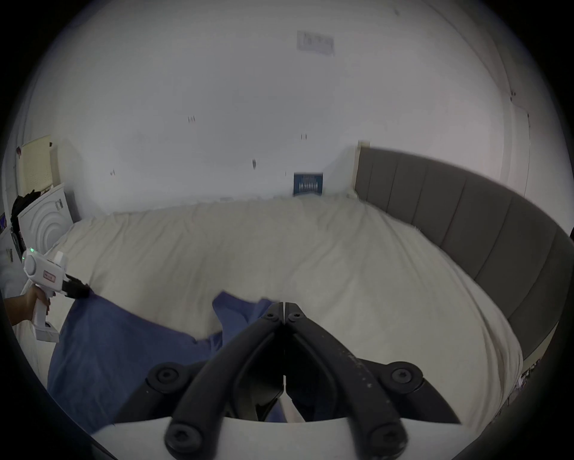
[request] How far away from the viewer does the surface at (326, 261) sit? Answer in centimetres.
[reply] 41.1cm
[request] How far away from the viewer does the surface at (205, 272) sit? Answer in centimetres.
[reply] 36.8cm
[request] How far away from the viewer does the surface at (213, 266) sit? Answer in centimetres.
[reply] 38.8cm
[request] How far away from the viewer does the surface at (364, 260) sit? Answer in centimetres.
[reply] 40.4cm
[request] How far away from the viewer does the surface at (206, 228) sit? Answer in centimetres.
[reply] 56.2cm
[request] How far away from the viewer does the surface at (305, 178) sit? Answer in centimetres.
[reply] 95.8cm
